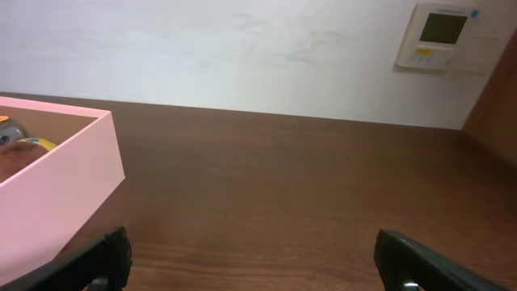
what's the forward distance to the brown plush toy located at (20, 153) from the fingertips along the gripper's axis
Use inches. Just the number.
5.8

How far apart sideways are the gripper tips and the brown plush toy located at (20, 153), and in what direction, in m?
0.225 left

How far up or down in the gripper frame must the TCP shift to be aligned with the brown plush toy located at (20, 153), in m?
0.039 down

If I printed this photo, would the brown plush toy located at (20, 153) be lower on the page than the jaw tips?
no

